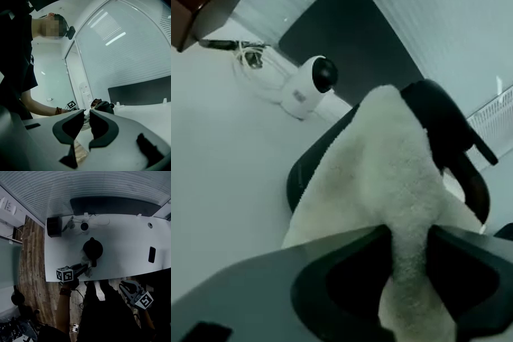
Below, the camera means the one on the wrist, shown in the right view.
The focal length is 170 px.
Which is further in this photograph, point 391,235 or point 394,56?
point 394,56

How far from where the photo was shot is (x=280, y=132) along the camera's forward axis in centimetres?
27.7

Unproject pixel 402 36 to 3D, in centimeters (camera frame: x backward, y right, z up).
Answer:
(-36.5, 14.4, 38.0)

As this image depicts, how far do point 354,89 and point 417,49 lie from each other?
0.235 metres

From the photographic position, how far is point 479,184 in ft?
0.371

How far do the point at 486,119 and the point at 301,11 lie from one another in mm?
1047

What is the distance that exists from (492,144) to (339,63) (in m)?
1.362

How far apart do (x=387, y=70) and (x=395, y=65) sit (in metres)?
0.027

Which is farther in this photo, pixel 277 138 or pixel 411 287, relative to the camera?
pixel 277 138

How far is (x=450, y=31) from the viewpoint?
0.339 metres

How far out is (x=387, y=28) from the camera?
32.3cm

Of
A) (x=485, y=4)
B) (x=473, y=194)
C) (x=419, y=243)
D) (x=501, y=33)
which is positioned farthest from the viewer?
(x=501, y=33)

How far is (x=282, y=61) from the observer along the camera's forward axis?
0.372 m

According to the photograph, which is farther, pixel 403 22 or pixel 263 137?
pixel 403 22

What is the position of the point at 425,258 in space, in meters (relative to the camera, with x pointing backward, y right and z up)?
(-0.090, 0.045, -0.055)

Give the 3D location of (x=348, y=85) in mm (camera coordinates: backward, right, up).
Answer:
(-472, 8, 250)

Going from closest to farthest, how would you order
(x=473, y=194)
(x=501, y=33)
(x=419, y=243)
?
(x=419, y=243), (x=473, y=194), (x=501, y=33)

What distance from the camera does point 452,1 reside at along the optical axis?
0.848 feet

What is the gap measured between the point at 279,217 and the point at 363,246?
0.153 meters

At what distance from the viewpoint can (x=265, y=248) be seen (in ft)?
0.574

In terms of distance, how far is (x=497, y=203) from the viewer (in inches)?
50.66

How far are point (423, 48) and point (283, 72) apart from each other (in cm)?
41.0

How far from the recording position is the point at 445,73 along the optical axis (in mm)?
471
